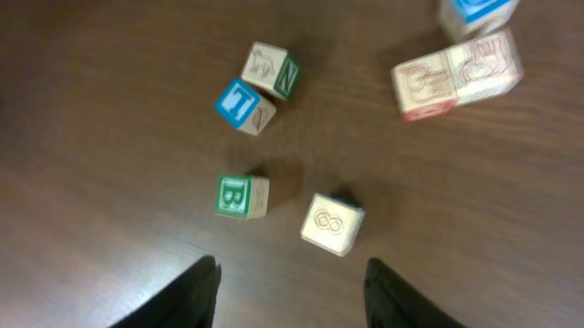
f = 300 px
Input: Find the distance between the tan cube at <333, 220> and the camera. Report lengths in millimeters. Tell me briefly.
Output: 191 millimetres or so.
Input: pointing line of jaws within 36 millimetres of the tan cube at <333, 220>
Reply YES or NO.
Output: NO
